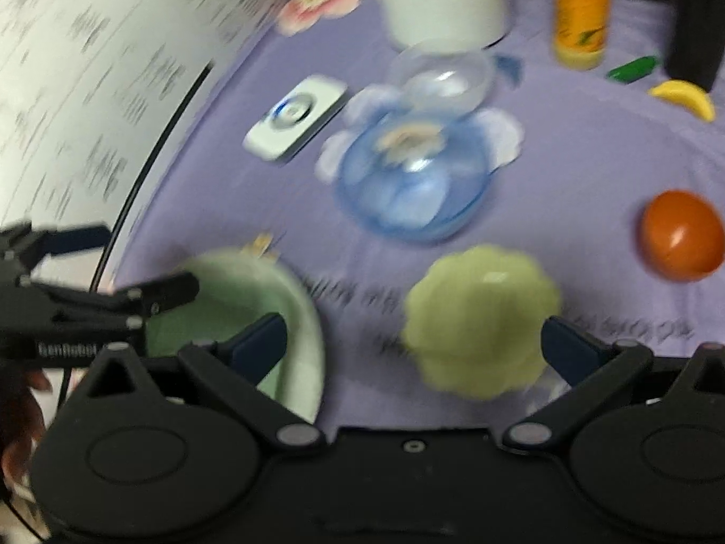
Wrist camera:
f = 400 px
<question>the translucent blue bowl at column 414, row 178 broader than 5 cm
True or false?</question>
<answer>True</answer>
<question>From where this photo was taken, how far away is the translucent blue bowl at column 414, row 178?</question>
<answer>In this image, the depth of the translucent blue bowl at column 414, row 178 is roughly 31.2 cm.</answer>
